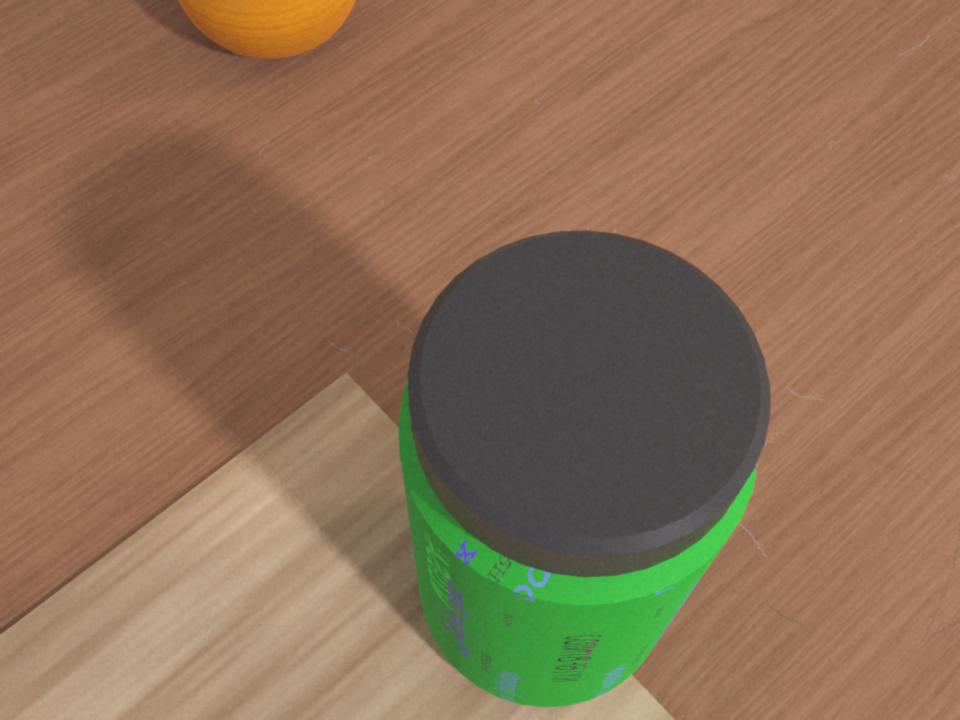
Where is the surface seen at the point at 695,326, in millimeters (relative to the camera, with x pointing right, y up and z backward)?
(35, 5, -171)

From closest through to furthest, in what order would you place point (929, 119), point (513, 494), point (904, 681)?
point (513, 494)
point (904, 681)
point (929, 119)

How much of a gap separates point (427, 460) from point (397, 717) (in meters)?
0.118

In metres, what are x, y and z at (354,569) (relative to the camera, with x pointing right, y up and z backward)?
(-0.032, -0.054, -0.273)

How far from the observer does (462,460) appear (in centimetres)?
16.0

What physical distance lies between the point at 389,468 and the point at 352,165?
0.341ft

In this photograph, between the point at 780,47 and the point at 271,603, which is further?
the point at 780,47

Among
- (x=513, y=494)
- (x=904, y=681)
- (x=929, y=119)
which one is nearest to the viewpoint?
(x=513, y=494)

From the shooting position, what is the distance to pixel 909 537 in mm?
280

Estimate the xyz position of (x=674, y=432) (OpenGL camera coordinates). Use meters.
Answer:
(0.030, -0.011, -0.163)

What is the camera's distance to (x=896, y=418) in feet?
0.973

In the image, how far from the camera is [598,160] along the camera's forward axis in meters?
0.337

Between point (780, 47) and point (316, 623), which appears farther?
point (780, 47)

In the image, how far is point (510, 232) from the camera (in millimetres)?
324

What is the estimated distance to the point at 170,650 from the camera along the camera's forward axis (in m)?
0.263

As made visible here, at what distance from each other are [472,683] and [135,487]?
10.4 centimetres

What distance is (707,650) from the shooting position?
0.266 m

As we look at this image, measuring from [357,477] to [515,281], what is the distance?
0.125 metres

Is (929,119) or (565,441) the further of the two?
(929,119)

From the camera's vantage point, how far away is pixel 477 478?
0.159 meters

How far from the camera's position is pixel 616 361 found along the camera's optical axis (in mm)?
168

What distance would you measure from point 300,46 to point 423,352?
19.9 centimetres
